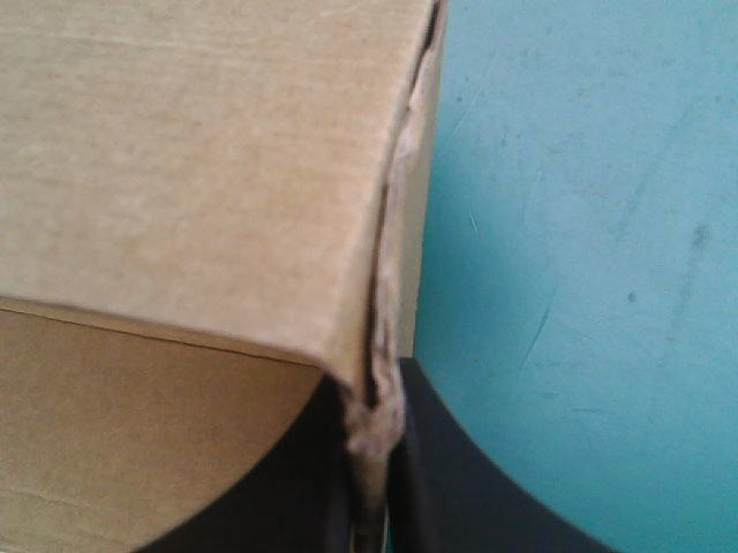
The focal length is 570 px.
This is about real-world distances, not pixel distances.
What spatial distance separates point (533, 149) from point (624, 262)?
63 millimetres

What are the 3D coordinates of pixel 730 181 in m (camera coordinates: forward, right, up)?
(0.240, 0.151, 0.029)

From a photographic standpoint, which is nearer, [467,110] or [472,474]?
[472,474]

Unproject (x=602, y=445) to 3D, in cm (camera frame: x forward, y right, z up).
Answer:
(25.6, 10.4, -8.7)

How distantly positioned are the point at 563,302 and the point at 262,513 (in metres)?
0.21

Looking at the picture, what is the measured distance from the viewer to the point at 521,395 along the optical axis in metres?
0.26

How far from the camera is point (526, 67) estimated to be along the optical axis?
25.0 cm

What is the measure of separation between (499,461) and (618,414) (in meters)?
0.06

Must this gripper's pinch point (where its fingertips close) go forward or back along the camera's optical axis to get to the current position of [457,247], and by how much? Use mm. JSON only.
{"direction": "forward", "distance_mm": 138}

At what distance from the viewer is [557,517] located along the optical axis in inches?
2.66

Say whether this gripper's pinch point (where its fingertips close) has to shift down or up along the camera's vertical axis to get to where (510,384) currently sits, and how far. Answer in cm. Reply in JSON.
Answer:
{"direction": "down", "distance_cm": 2.9}

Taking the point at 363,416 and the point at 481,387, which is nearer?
the point at 363,416

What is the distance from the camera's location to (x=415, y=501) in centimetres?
7.1

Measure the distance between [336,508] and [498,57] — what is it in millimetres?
225

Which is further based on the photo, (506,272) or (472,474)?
(506,272)

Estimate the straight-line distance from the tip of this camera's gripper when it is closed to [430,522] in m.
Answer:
0.06

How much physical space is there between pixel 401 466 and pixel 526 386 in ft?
0.63

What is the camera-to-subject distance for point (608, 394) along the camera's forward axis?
0.25m

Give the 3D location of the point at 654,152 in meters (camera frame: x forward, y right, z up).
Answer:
(0.244, 0.122, 0.041)

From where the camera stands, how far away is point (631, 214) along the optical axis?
24.7cm

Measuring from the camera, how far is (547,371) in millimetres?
257

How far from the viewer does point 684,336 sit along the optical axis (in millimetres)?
247

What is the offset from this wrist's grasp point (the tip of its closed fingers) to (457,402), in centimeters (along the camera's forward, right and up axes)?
(14.2, 4.0, -3.9)

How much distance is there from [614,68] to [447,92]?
7.0 cm

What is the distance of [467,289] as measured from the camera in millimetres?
260
